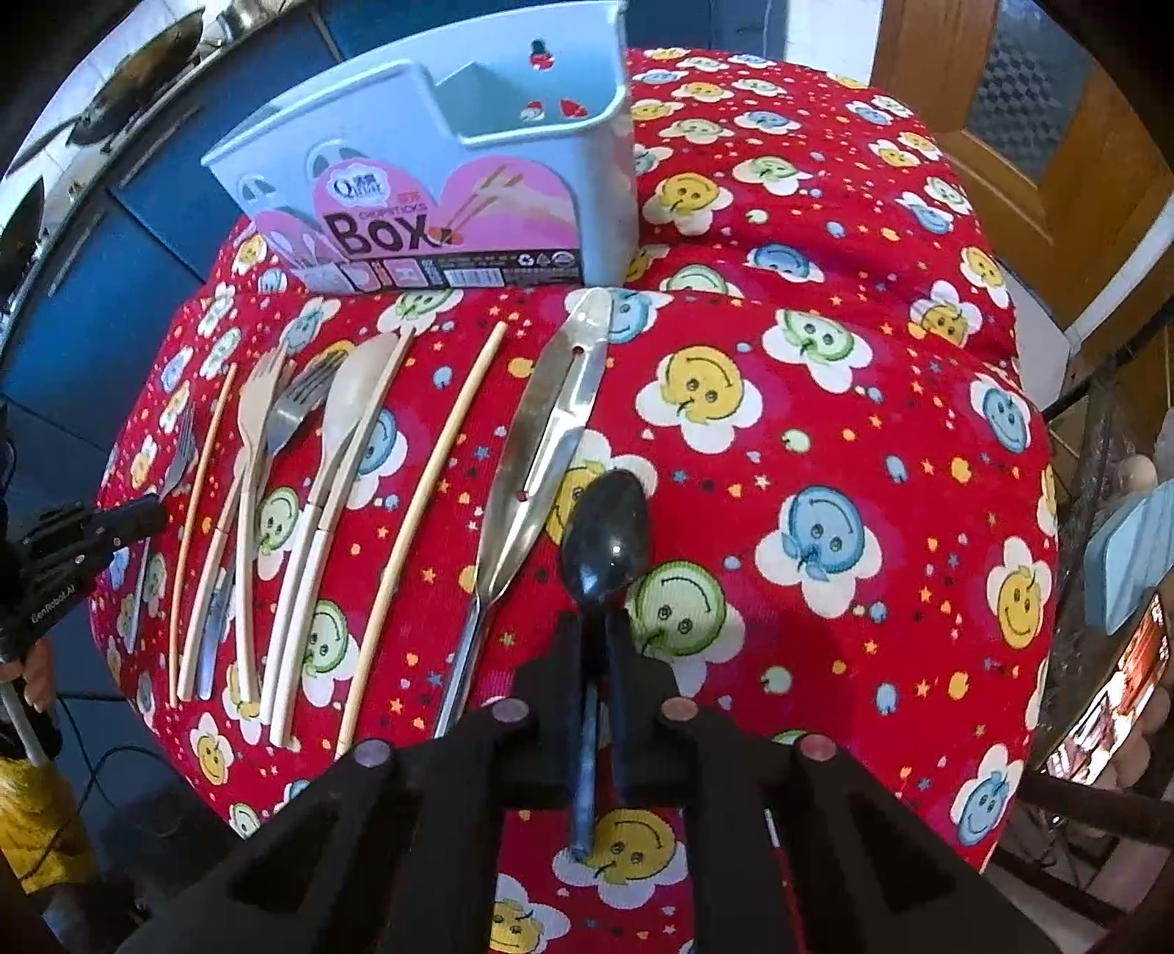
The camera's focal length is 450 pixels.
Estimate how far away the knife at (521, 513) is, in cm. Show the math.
Real size: about 1.9 cm
Endpoints: (487, 501), (544, 522)
Size in pixels = sqrt((544 - 487)^2 + (522 - 501)^2) = 61 px
Distance from the camera = focal length * real size / size in pixels = 450 * 1.9 / 61 = 14.0 cm
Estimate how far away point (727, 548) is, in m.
0.125
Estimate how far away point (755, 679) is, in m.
0.114
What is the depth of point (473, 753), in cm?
6.6
